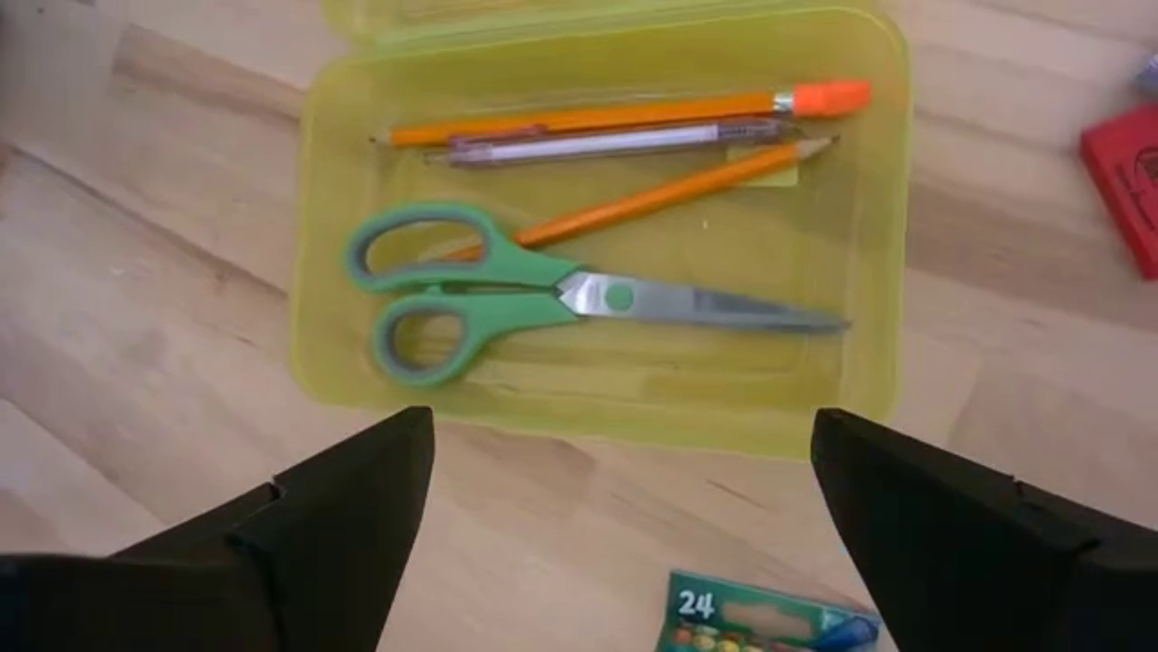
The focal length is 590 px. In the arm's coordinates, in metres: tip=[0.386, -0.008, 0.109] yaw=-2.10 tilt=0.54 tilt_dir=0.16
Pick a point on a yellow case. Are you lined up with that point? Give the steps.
Yellow case: pixel (597, 238)
Going straight down, the gripper lands at: (718, 393)
Offset right in the image ~ -0.047 m
Offset up in the image ~ 0.062 m
Image right, in the arm's axes = (cos(yaw), sin(yaw)) = (cos(-2.10), sin(-2.10)) = (-0.505, -0.863)
Image up, in the arm's axes = (-sin(yaw), cos(yaw)) = (0.863, -0.505)
Move = offset right * image right + offset up * image up = -0.047 * (-0.505, -0.863) + 0.062 * (0.863, -0.505) = (0.077, 0.009) m
New position = tip + move = (0.386, -0.008) + (0.077, 0.009) = (0.463, 0.001) m
Distance to move = sqrt(0.077**2 + 0.009**2) = 0.078 m
Lined up (within 0.02 m)? 0.078 >= 0.02, so no
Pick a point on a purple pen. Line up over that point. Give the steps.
Purple pen: pixel (616, 145)
Going straight down, the gripper lands at: (718, 393)
Offset right in the image ~ -0.036 m
Offset up in the image ~ 0.096 m
Image right, in the arm's axes = (cos(yaw), sin(yaw)) = (cos(-2.10), sin(-2.10)) = (-0.505, -0.863)
Image up, in the arm's axes = (-sin(yaw), cos(yaw)) = (0.863, -0.505)
Move = offset right * image right + offset up * image up = -0.036 * (-0.505, -0.863) + 0.096 * (0.863, -0.505) = (0.101, -0.017) m
New position = tip + move = (0.386, -0.008) + (0.101, -0.017) = (0.487, -0.025) m
Distance to move = sqrt(0.101**2 + (-0.017)**2) = 0.102 m
Lined up already (within 0.02 m)? 0.102 >= 0.02, so no
